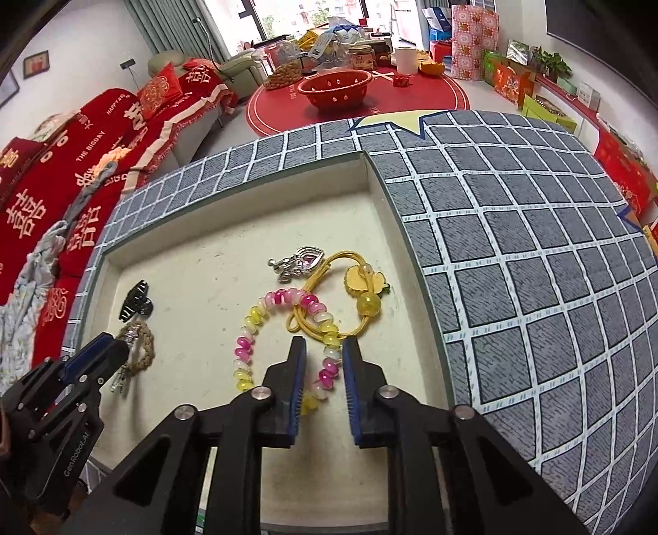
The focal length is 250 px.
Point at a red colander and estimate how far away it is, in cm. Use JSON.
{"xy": [334, 89], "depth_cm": 42.3}
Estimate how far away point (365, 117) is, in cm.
24.5
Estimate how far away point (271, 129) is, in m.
0.535
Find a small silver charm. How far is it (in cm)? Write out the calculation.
Location: (304, 261)
Opposite edges: (276, 272), (324, 253)
Size in the image = √((324 − 276)² + (272 − 253)²) = 52 px
Real size ≈ 3.3 cm
Distance = focal length × real size / size in the image = 250 × 3.3 / 52 = 15.9 cm
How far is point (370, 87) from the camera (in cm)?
55.5
